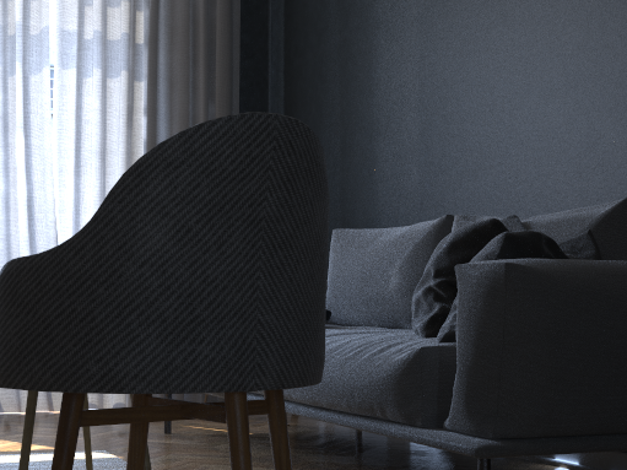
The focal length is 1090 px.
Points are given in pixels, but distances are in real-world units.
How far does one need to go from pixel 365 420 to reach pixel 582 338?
0.63 metres

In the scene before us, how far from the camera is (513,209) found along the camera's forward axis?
12.2 ft

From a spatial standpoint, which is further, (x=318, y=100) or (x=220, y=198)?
(x=318, y=100)

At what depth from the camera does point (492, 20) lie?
12.7ft

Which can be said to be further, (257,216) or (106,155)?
(106,155)

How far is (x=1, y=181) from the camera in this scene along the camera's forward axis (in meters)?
4.96

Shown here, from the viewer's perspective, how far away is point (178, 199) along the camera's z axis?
1.73m

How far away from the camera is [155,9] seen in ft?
17.4

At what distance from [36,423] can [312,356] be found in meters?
2.86

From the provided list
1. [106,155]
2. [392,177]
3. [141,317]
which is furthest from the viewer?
[106,155]

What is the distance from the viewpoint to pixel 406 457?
11.9ft

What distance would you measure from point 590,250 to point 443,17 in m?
1.69

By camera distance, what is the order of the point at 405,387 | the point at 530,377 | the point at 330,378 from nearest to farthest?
the point at 530,377 < the point at 405,387 < the point at 330,378

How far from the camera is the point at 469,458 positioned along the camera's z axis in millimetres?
3611

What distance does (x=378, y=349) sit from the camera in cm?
272

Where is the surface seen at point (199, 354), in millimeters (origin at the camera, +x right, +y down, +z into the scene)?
(-183, 191, 1743)

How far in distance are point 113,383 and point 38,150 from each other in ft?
11.4

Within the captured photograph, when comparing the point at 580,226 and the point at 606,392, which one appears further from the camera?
the point at 580,226

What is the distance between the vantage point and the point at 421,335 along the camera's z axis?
2743 mm

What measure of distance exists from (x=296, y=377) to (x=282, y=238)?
244 millimetres

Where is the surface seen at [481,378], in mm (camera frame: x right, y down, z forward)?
(345, 295, 2269)

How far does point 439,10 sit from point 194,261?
8.89 ft

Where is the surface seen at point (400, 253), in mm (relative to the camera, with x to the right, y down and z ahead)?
(290, 61, 3666)
